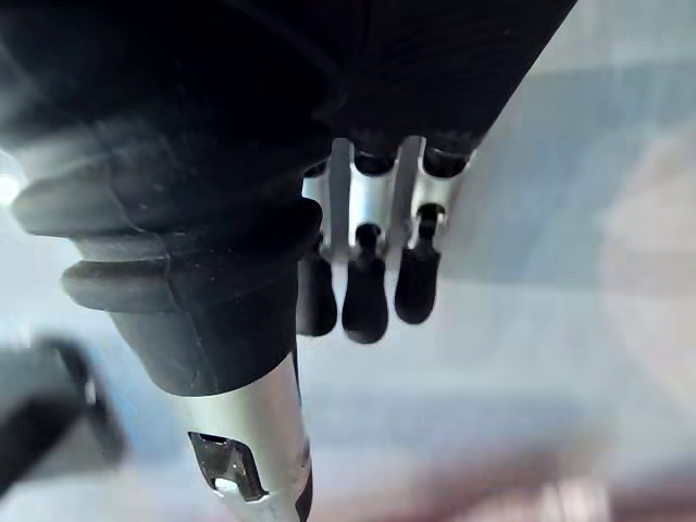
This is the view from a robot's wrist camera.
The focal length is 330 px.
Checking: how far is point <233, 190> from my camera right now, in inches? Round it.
Approx. 2 inches.

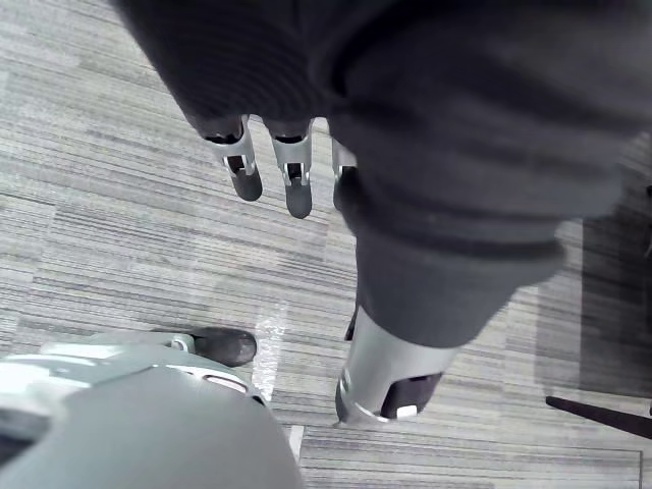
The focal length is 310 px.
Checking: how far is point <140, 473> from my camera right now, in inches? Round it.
Approx. 4 inches.

